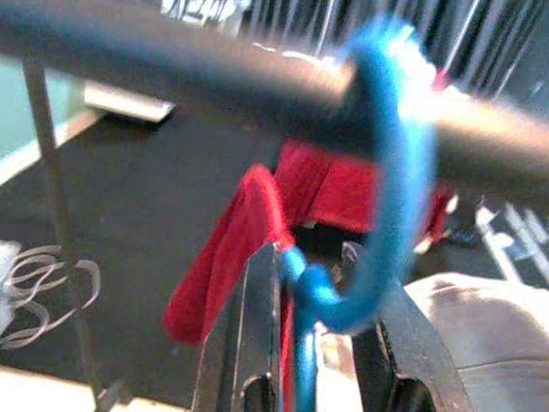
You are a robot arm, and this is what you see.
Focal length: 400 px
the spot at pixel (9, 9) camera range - 8.1 centimetres
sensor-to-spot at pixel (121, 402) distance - 88.2 centimetres
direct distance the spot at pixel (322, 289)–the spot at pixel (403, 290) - 2.0 centimetres
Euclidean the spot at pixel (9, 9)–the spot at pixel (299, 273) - 8.3 centimetres
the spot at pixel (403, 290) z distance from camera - 8.6 centimetres
